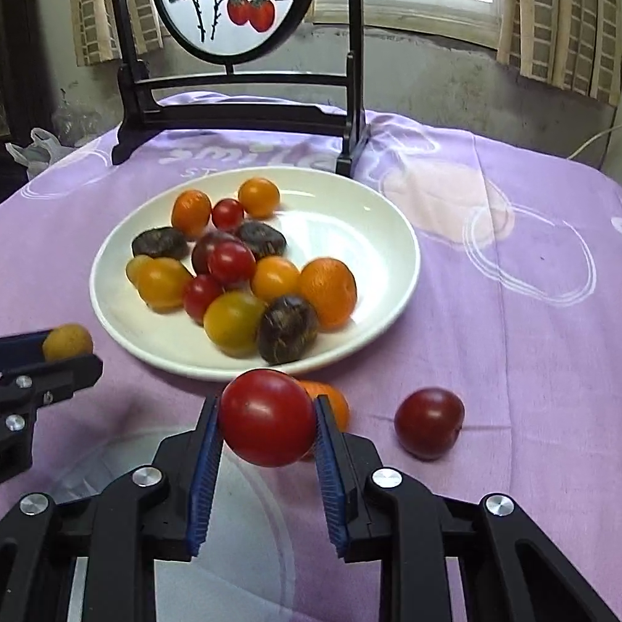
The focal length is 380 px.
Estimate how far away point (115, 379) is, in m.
0.245
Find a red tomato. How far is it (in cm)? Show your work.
Location: (266, 417)
Endpoints: (267, 369), (267, 467)
Size in pixels = 467 - 369 = 98 px
Actual size ≈ 2.9 cm
Depth = focal length · actual size / size in pixels = 380 · 2.9 / 98 = 11.2 cm
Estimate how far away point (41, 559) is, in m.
0.049
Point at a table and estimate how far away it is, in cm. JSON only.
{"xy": [543, 334], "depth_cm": 23.6}
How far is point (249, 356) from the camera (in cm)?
24.1
